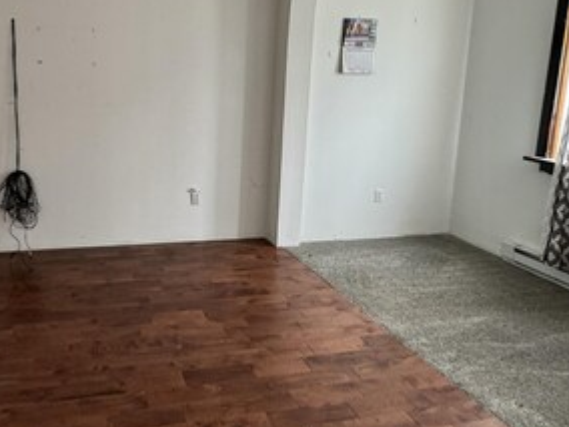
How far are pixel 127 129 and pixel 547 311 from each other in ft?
10.1

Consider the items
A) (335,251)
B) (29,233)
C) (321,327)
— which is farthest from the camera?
(335,251)

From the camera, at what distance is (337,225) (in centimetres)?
465

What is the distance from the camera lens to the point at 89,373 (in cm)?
240

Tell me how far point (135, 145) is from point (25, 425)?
2.35 m

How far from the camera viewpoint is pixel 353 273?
3957mm

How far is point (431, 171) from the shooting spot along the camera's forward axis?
490 centimetres

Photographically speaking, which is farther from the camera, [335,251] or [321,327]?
[335,251]

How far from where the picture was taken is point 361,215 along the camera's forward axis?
15.5ft

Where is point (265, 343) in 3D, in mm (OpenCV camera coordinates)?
(-144, 699, 2876)

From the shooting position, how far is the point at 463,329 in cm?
332

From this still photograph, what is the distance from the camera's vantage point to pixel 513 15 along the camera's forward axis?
4.27 m

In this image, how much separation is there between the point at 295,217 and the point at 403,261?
2.89 feet

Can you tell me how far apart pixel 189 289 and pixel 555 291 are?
2479 mm

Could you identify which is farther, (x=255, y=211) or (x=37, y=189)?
(x=255, y=211)

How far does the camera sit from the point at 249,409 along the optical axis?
2.34 meters

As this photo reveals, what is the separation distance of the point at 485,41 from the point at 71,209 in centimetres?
366

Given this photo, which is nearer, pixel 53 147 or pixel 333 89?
pixel 53 147

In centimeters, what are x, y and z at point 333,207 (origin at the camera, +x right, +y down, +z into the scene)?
(36, -7, 459)

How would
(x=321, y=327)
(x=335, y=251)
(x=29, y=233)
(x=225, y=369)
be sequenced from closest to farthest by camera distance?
(x=225, y=369) → (x=321, y=327) → (x=29, y=233) → (x=335, y=251)

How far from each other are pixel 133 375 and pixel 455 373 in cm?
160

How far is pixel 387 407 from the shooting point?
2.51m

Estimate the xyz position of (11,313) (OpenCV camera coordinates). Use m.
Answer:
(-1.66, 0.61, 2.82)
